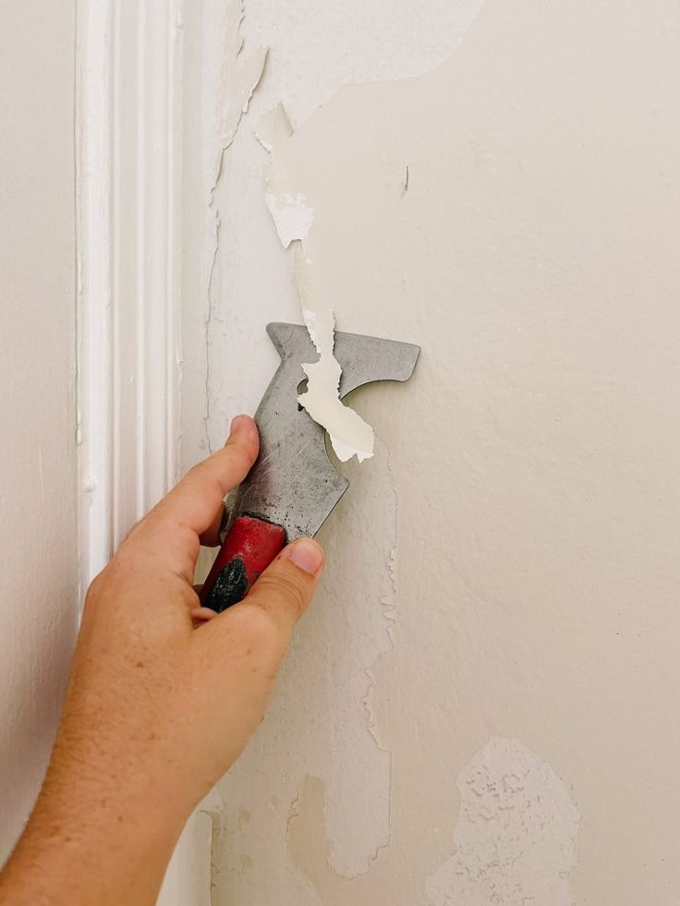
Q1. Give me the depth of the paint chip at x=310, y=300. Answer in m. Just the number.
A1. 0.476

Q2. Depth estimate for the scraper tool, please. Answer in m. Just the number.
A2. 0.467

Q3. Please tell me the depth of the surface at x=202, y=203 as seen from the camera. Answer in m. Just the number.
A3. 0.501

Q4. Say the depth of the surface at x=338, y=205. Answer in m. Just the number.
A4. 0.471

Q5. Tell me how far into the scene the surface at x=417, y=393 sits, measured from the camera. Answer in m. Just the number.
A5. 0.462

Q6. Work out how far the surface at x=374, y=549 is from the camera's viewpoint. Answer in m. Just the number.
A6. 0.476

